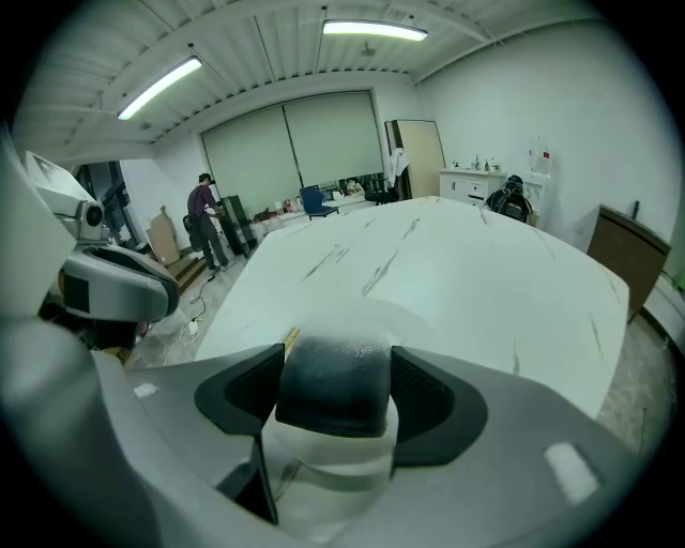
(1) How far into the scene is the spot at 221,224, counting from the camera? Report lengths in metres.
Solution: 2.527
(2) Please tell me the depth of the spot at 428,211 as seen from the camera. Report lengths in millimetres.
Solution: 452
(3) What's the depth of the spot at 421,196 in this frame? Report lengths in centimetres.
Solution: 273.9
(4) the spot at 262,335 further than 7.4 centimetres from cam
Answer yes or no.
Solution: Yes
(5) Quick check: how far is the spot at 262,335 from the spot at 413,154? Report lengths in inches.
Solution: 138.1
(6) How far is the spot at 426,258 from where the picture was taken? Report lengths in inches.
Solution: 9.8
